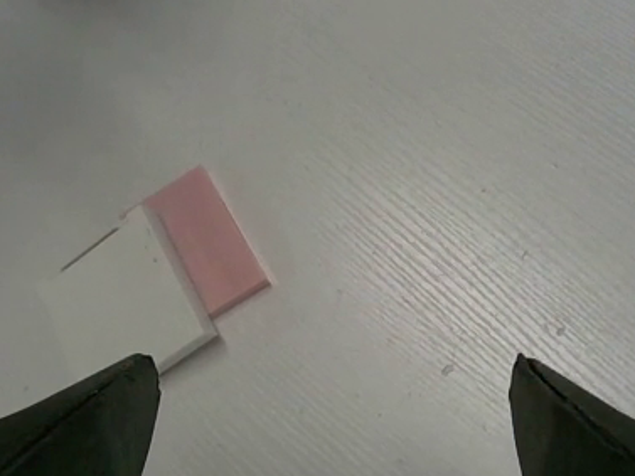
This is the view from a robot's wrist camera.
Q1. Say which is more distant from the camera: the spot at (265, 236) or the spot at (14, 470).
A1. the spot at (265, 236)

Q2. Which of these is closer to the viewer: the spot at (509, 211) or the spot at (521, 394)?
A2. the spot at (521, 394)

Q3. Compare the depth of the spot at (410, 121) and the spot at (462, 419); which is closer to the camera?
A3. the spot at (462, 419)

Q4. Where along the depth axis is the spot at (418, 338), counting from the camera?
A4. 0.316 m

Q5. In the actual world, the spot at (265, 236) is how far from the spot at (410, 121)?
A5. 0.096 m

